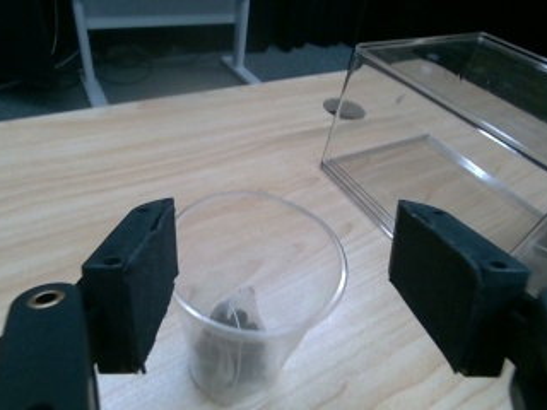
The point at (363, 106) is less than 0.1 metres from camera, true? No.
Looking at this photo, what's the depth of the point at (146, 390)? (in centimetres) Around 18 centimetres.
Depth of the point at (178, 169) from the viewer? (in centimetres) Close to 31 centimetres.
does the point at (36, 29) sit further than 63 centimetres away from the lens Yes.
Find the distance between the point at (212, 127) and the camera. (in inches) Looks like 14 inches.
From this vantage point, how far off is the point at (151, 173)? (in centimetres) Somewhere near 30 centimetres.
